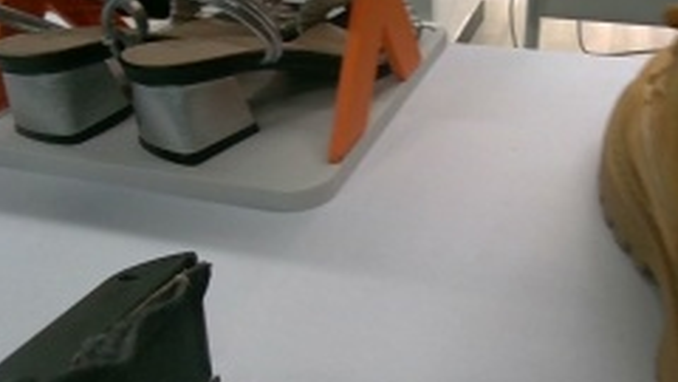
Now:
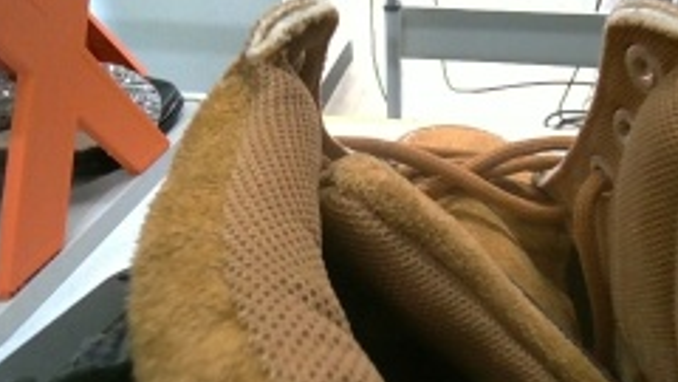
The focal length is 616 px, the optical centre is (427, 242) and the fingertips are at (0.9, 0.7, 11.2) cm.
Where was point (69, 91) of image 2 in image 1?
[383, 1]
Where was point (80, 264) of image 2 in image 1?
[373, 145]
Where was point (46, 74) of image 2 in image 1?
out of view
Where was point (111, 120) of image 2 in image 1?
[398, 31]
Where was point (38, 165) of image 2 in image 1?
[362, 59]
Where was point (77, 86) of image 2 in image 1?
out of view
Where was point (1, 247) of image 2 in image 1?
[336, 122]
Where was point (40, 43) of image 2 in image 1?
out of view
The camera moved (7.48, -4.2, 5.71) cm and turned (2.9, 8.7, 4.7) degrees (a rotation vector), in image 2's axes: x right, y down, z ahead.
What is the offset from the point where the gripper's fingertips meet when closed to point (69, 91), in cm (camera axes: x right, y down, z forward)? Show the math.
Same point in image 1: (383, 1)
Lens distortion: small
Corrected for the turn = (383, 1) rotated by (-2.9, -8.7, -4.7) degrees = (270, 39)
Disparity in x = 270 - 69 = 201 px
Pixels from centre = 270 - 427 = -157 px
Depth = (focal length * move right - pixels from centre * move ahead) / disparity = (616 * 7.48 - (-157) * 5.71) / 201 = (4607.68 - (-896.47)) / 201 = 5504.15 / 201 = 27.4 cm
Right of the camera: about -16.1 cm
Down from the camera: about -6.7 cm
Offset = (right, down, depth) - fingertips = (-16.1, -6.7, 27.4) - (0.9, 0.7, 11.2) = (-17.0, -7.4, 16.2) cm
Between the fingers? no
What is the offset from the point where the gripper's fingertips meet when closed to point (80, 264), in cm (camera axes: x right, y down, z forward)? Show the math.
Same point in image 1: (373, 145)
Lens distortion: small
Corrected for the turn = (373, 145) rotated by (-2.9, -8.7, -4.7) degrees = (271, 183)
Disparity in x = 271 - 80 = 191 px
Pixels from centre = 271 - 427 = -156 px
Depth = (focal length * move right - pixels from centre * move ahead) / disparity = (616 * 7.48 - (-156) * 5.71) / 191 = (4607.68 - (-890.76)) / 191 = 5498.44 / 191 = 28.8 cm
Right of the camera: about -16.4 cm
Down from the camera: about 1.1 cm
Offset = (right, down, depth) - fingertips = (-16.4, 1.1, 28.8) - (0.9, 0.7, 11.2) = (-17.3, 0.4, 17.6) cm
Between the fingers? no
